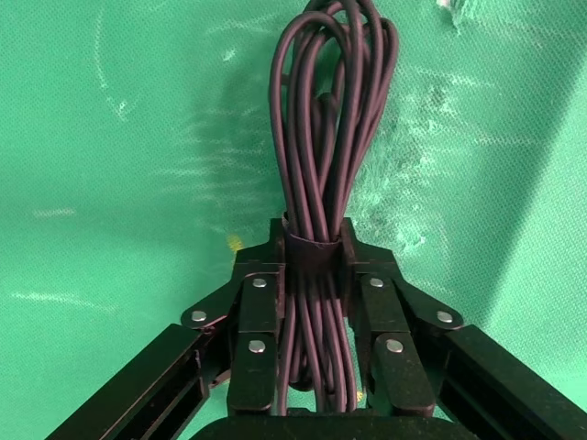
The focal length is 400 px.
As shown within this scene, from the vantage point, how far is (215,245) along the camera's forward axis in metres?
0.178

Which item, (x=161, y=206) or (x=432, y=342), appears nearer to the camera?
(x=432, y=342)

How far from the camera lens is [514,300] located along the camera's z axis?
18.6 centimetres

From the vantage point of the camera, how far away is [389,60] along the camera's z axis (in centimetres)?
14.1

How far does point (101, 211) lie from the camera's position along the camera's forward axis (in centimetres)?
17.5

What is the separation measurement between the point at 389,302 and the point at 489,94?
10.8 cm

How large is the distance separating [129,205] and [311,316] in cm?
9.3

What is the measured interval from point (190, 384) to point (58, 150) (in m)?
0.125

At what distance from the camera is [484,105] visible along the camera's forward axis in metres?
0.168

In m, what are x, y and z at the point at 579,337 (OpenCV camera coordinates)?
(0.137, 0.057, 0.190)

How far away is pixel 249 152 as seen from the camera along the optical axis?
0.557 feet

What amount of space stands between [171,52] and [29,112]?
6.5cm

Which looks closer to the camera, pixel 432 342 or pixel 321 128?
pixel 432 342

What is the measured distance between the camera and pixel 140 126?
0.549ft

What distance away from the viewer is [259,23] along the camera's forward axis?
0.521 ft

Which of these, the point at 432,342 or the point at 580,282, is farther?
the point at 580,282

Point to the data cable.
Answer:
(327, 120)

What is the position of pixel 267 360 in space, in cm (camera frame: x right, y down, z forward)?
(-0.6, 3.2, 9.0)
